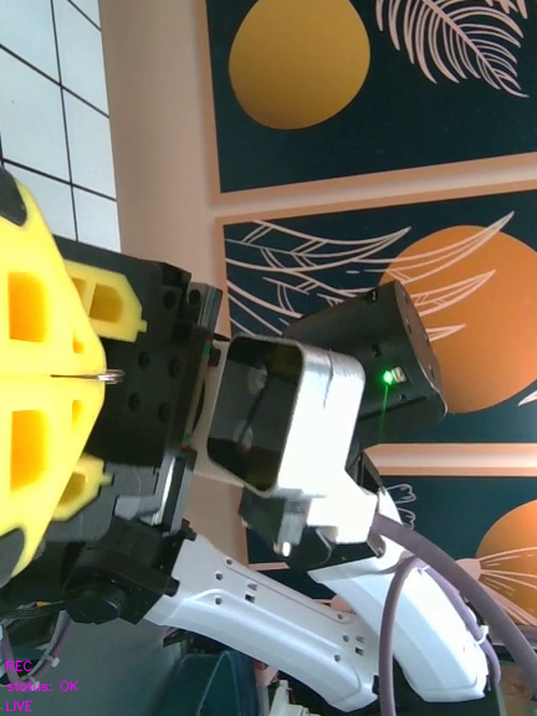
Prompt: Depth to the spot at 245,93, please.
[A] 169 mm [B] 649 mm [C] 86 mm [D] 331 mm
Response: [B] 649 mm

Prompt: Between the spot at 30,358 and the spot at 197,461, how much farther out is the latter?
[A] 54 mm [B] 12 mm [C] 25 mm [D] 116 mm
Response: [D] 116 mm

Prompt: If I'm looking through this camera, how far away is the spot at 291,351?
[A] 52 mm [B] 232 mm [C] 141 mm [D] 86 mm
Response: [C] 141 mm

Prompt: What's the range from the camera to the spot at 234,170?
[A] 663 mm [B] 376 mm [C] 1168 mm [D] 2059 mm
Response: [A] 663 mm

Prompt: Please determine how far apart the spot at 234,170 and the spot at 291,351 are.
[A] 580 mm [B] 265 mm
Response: [A] 580 mm

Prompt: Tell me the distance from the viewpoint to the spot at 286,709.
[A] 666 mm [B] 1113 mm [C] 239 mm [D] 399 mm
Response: [B] 1113 mm

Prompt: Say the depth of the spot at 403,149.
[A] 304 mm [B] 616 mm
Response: [B] 616 mm

